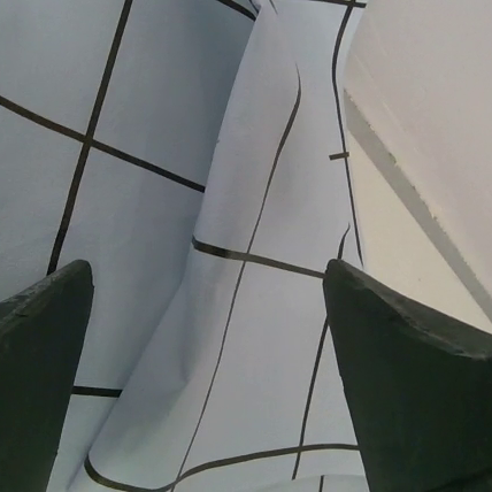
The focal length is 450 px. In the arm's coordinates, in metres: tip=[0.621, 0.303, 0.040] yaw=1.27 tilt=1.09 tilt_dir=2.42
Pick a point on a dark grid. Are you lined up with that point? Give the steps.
Dark grid: at (85, 140)
Spot straight below the gripper: (163, 263)
Error right in the image ≈ -0.032 m
Error up in the image ≈ 0.041 m
Image right, in the arm's axes = (cos(yaw), sin(yaw)) = (cos(1.27), sin(1.27)) = (0.296, 0.955)
Image up, in the arm's axes = (-sin(yaw), cos(yaw)) = (-0.955, 0.296)
Move = error right × image right + error up × image up = -0.032 × (0.296, 0.955) + 0.041 × (-0.955, 0.296) = (-0.049, -0.018) m
Goal = tip + move = (0.621, 0.303) + (-0.049, -0.018) = (0.572, 0.285) m
Distance to move = √((-0.049)² + (-0.018)²) = 0.052 m
Lined up (within 0.02 m)? 0.052 ≥ 0.02, so no
